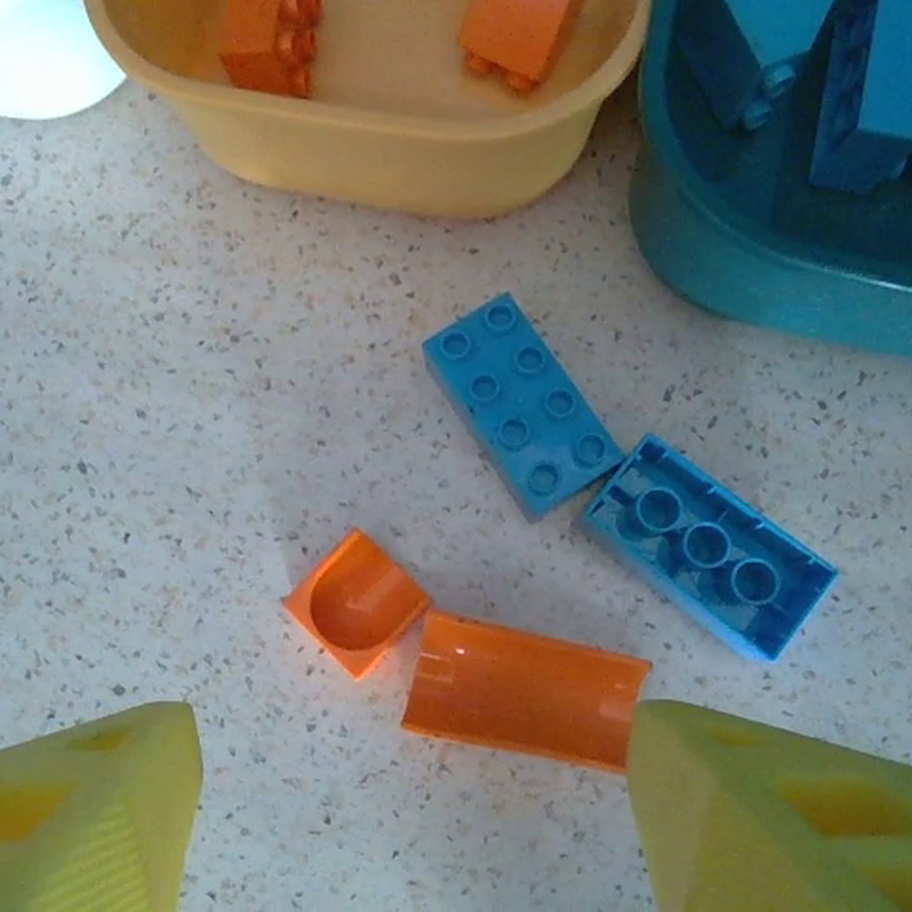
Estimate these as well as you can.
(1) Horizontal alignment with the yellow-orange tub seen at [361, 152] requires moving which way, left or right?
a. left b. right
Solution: a. left
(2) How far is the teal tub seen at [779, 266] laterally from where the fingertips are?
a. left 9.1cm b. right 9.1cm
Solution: b. right 9.1cm
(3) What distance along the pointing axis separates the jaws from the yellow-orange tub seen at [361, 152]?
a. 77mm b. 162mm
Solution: b. 162mm
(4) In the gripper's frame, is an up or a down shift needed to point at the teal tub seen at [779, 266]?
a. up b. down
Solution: a. up
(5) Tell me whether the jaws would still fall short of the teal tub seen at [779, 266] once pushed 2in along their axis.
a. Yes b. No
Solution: a. Yes
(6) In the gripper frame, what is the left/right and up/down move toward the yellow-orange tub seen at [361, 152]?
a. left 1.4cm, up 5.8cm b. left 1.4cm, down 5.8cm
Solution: a. left 1.4cm, up 5.8cm
